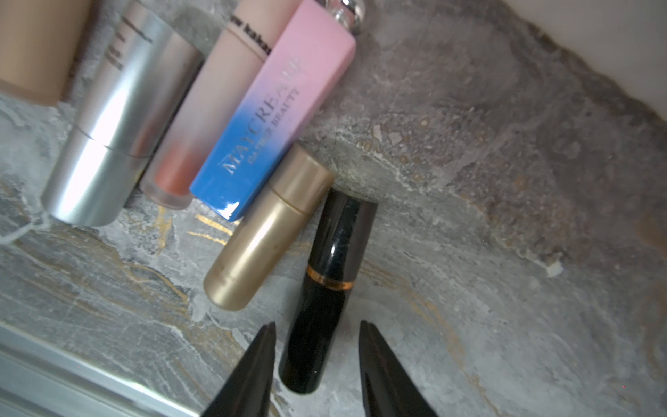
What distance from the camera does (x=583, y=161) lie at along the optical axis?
9.2 centimetres

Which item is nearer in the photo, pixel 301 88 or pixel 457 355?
pixel 301 88

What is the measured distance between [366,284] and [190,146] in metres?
0.09

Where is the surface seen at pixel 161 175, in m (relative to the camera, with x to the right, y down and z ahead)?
(-0.058, -0.010, 0.086)

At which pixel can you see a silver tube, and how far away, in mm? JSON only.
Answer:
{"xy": [115, 118], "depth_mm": 80}

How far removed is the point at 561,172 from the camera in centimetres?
9.3

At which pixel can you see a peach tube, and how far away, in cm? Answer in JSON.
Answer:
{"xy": [217, 108], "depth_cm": 8.0}

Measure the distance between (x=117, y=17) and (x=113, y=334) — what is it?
136 millimetres

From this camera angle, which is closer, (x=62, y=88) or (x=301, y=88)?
(x=301, y=88)

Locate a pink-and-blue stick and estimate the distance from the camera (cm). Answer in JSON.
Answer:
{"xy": [273, 118], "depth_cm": 7.7}

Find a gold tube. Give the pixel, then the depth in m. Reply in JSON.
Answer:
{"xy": [266, 231], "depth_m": 0.086}

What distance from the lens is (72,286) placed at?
0.11 meters

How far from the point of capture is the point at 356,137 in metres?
0.10

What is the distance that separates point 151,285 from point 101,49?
0.10 m

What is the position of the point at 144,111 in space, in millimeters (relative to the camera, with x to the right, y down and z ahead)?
(-62, -31, 82)

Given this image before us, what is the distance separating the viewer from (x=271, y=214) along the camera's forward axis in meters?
0.09

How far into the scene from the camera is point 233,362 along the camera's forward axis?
0.12 meters

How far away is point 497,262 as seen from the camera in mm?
100

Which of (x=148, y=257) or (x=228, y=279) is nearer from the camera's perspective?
(x=228, y=279)

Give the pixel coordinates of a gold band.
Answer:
(329, 285)

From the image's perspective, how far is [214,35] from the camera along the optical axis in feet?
0.30

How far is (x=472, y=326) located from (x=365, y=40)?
0.12 meters
